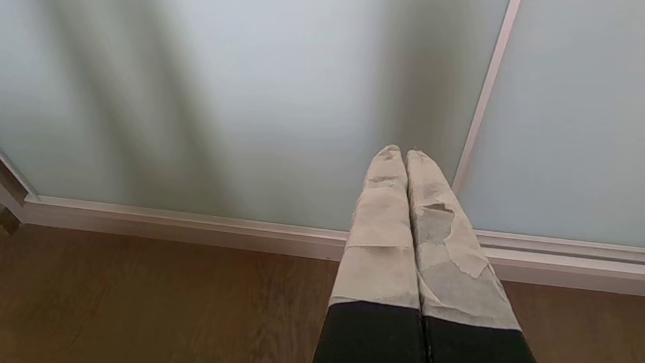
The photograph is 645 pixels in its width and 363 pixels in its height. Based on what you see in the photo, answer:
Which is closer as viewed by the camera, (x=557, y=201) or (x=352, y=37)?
(x=352, y=37)

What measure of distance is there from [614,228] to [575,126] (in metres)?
0.270

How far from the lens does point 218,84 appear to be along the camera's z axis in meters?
0.617

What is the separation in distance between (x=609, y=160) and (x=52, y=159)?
0.938m

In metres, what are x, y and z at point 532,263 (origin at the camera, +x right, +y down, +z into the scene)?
(0.410, 0.161, 0.792)

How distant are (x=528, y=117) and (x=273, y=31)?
14.29 inches

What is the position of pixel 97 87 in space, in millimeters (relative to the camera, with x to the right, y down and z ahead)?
(-330, -138, 660)

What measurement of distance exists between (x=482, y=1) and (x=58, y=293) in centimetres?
88.2

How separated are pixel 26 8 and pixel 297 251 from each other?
22.66 inches

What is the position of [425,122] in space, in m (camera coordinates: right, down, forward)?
(0.150, -0.085, 0.604)

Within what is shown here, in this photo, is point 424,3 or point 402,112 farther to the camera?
point 402,112

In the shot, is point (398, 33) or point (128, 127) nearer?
point (398, 33)

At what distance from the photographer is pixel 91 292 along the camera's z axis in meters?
0.847

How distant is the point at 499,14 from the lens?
475 mm

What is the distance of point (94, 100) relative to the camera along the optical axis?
67.9cm

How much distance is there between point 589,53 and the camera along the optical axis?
485mm

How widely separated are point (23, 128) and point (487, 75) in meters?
0.748

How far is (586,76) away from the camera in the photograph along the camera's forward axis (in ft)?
1.666

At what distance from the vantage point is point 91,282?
859mm

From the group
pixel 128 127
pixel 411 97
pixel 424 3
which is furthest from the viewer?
pixel 128 127

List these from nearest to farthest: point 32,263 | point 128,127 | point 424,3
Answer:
1. point 424,3
2. point 128,127
3. point 32,263

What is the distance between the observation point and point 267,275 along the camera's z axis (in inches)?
34.00

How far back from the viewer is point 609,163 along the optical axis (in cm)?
59.9
